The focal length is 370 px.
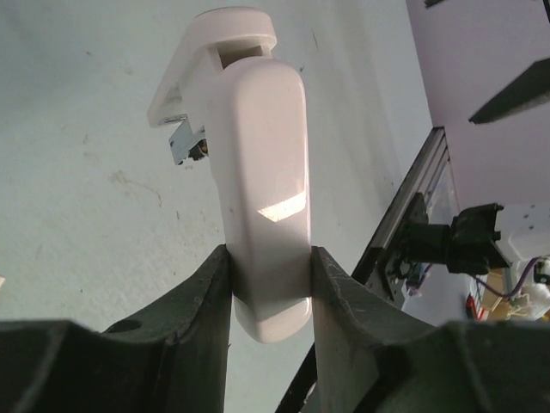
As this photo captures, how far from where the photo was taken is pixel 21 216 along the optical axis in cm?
19.6

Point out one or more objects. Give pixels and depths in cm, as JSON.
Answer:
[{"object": "stapler", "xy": [266, 190], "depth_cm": 11.7}]

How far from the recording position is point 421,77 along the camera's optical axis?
0.68 m

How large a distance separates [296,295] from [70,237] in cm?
15.0

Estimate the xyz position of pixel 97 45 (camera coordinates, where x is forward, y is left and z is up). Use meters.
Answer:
(0.227, 0.109, 0.099)

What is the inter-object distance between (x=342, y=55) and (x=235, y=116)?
1.304ft

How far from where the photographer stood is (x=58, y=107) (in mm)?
210

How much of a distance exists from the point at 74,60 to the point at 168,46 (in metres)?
0.07

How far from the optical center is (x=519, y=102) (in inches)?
7.90

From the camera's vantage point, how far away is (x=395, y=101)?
0.58 metres

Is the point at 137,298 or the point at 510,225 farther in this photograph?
the point at 510,225

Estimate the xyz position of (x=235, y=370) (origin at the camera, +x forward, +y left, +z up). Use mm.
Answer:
(315, 34, -140)

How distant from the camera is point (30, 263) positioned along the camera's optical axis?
0.651 feet

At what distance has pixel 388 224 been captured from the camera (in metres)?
0.57

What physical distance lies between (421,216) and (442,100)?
0.27 meters

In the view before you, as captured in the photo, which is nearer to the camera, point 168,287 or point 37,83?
point 37,83

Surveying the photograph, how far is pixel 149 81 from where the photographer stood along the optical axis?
25.4 centimetres

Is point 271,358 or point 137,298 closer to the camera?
point 137,298
